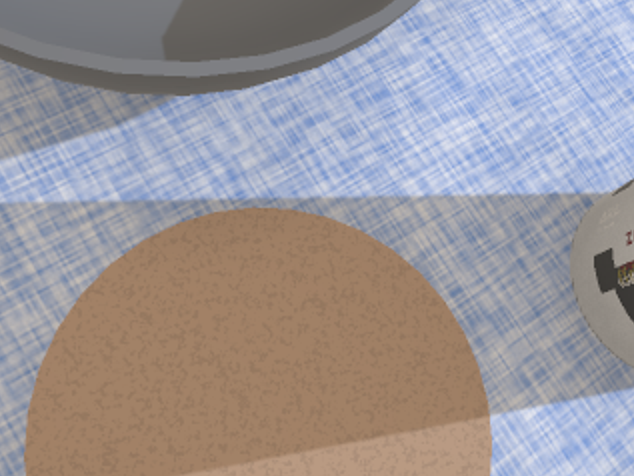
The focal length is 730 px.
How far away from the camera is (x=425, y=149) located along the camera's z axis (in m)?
0.20

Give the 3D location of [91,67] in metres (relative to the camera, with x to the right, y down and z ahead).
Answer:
(-0.040, -0.030, 0.129)

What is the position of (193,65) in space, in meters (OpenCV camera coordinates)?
(-0.023, -0.031, 0.133)

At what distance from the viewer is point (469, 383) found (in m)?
0.17

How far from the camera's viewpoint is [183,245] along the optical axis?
170 millimetres

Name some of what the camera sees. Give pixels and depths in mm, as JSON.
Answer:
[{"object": "coaster", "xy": [261, 431], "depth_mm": 161}]

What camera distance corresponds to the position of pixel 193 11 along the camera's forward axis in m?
0.19

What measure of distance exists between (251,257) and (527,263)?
7.4 cm

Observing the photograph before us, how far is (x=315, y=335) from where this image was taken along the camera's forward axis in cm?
17.0

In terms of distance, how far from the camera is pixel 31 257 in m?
0.17

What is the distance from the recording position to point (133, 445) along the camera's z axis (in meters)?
0.15

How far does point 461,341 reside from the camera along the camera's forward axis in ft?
0.58
